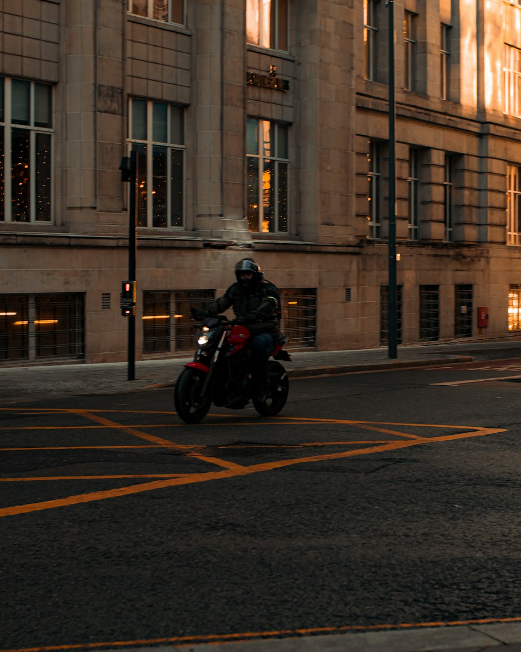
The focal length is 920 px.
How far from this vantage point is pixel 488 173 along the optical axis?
33252 millimetres

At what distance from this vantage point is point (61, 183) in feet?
66.7

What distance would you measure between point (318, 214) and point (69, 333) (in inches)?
343

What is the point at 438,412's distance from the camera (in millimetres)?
11571

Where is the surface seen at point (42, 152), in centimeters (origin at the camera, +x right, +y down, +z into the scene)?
(-479, -381, 2010)

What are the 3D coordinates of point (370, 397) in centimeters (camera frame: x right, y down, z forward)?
(159, 104, 1330)

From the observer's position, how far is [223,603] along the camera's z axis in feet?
14.3

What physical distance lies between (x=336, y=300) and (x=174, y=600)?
22.1 metres

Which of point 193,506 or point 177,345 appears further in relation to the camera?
point 177,345

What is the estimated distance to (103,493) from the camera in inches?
261

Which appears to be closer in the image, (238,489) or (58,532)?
(58,532)

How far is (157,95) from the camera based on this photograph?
2202 centimetres

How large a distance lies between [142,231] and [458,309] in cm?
1409

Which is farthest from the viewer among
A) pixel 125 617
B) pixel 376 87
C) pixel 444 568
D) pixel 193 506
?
pixel 376 87

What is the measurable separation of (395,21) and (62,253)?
14938mm

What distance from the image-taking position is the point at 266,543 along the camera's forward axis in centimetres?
538

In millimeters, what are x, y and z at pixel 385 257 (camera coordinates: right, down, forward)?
(3817, -2078, 28034)

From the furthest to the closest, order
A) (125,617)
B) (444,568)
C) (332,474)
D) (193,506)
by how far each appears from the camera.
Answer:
(332,474), (193,506), (444,568), (125,617)

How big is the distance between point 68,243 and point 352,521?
14.8m

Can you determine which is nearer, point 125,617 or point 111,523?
point 125,617

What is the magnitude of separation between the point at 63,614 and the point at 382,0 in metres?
27.5

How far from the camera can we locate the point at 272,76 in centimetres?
2498

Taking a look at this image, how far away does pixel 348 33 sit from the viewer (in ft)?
88.1
